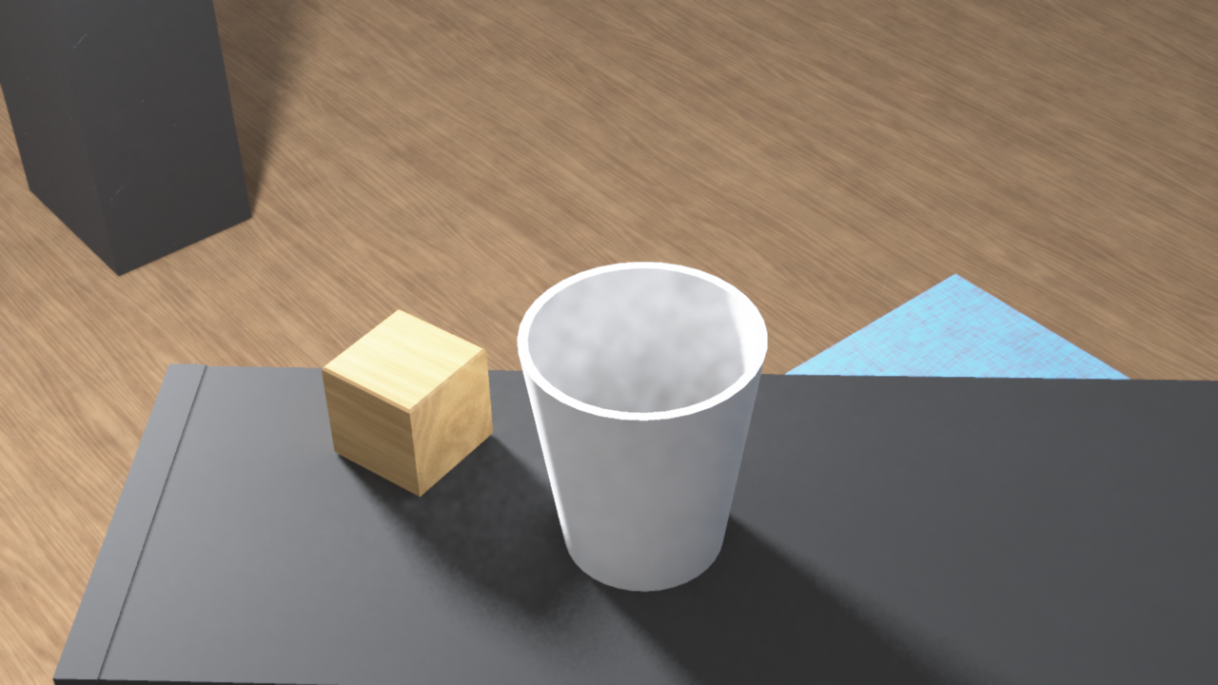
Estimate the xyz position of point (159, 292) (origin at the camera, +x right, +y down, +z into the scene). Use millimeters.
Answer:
(-677, -75, 2639)

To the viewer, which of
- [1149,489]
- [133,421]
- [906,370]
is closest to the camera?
[1149,489]

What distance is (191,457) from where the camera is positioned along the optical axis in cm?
64.1

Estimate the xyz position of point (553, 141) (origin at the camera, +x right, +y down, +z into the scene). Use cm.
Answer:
(-9.3, -33.8, 294.3)

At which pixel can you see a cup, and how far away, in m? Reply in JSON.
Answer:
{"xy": [642, 466], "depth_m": 0.537}

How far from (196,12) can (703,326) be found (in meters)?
2.099

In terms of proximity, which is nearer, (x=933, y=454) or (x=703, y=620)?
(x=703, y=620)

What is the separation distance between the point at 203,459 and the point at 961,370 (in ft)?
2.956

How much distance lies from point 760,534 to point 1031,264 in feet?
7.017

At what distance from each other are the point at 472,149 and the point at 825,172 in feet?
1.925

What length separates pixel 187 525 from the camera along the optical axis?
24.14 inches

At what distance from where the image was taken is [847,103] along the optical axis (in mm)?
3019

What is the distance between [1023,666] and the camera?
0.557 metres

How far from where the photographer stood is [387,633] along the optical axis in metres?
0.573

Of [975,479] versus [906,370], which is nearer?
[975,479]

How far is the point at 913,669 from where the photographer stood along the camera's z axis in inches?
21.94

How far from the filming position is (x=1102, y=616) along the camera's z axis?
57.3 cm

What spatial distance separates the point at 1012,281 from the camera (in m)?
2.621
